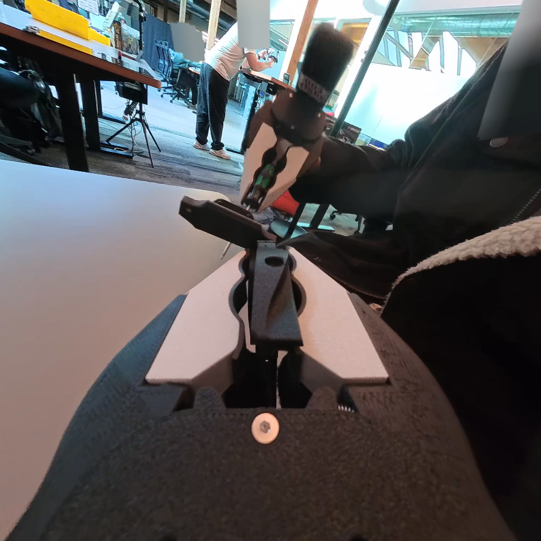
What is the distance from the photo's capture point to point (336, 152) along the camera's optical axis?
421mm

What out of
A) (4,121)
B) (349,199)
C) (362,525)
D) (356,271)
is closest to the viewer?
(362,525)

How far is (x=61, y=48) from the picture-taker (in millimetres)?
895

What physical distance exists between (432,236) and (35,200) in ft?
1.730

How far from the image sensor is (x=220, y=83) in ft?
8.797

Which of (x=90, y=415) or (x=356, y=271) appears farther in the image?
(x=356, y=271)

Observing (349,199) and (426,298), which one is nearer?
(426,298)

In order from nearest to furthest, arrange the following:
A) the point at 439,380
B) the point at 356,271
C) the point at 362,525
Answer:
1. the point at 362,525
2. the point at 439,380
3. the point at 356,271

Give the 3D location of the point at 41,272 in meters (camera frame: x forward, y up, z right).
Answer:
(0.213, -0.002, -0.215)

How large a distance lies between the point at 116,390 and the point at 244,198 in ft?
0.801

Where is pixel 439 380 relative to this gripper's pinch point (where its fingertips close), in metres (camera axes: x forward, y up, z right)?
(0.116, -0.145, 0.200)

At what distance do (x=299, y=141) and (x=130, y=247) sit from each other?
0.820 ft

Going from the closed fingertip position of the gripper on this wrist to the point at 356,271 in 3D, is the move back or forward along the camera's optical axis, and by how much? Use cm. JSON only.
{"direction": "forward", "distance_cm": 21.2}

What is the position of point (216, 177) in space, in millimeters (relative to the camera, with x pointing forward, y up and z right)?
(2557, 1049, -611)

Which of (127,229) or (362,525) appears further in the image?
(127,229)

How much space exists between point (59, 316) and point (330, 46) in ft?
1.115

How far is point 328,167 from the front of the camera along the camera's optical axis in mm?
430

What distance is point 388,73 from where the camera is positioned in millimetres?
3446

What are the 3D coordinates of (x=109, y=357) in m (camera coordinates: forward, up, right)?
(0.177, -0.068, -0.125)

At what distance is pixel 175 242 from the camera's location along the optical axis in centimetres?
31.4

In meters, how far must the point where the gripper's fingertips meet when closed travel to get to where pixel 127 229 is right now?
0.244

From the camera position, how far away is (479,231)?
271 millimetres

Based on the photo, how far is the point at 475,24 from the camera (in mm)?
2781

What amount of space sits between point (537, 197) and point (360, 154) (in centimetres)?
27.4

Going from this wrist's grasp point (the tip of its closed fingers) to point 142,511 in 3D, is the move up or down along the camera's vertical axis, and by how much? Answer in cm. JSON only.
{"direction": "down", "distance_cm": 5.6}

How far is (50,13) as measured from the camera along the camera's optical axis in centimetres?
137.0

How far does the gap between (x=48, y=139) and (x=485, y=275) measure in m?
2.740
